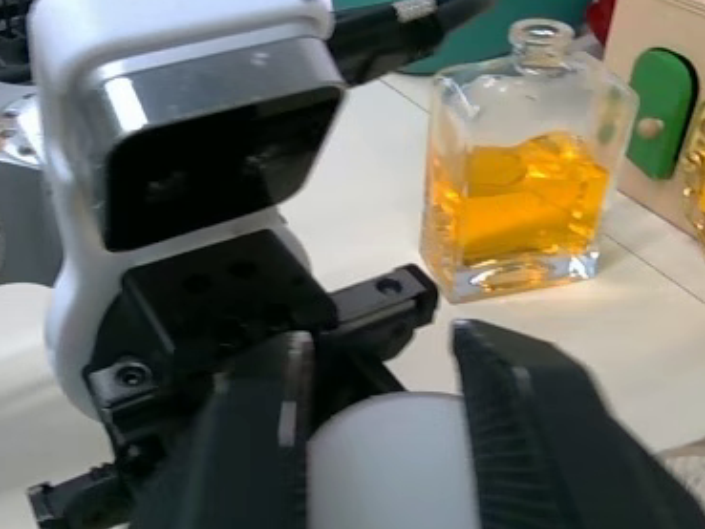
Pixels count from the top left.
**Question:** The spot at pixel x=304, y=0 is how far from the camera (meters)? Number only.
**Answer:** 0.119

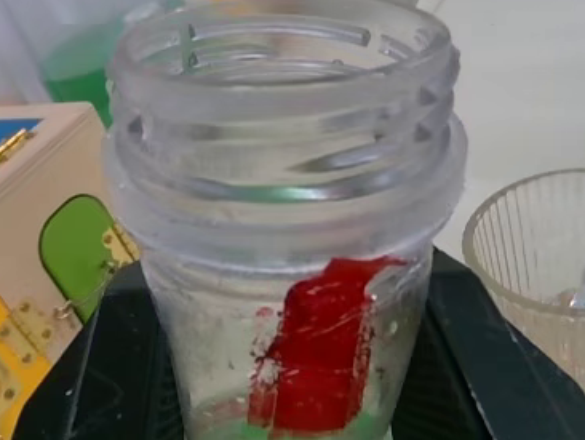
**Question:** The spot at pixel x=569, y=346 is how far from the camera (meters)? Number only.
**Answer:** 0.191

